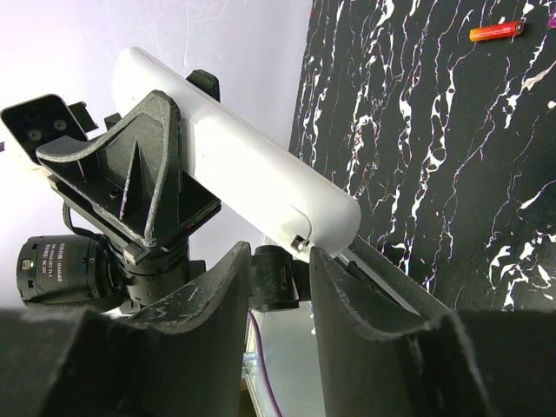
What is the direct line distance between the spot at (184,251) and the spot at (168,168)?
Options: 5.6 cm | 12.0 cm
12.0 cm
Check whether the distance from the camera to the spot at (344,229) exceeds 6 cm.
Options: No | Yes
Yes
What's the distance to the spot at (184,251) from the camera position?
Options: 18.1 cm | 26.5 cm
26.5 cm
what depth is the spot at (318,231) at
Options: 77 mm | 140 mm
140 mm
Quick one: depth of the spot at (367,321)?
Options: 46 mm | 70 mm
70 mm
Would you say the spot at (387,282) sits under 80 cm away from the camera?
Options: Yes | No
Yes
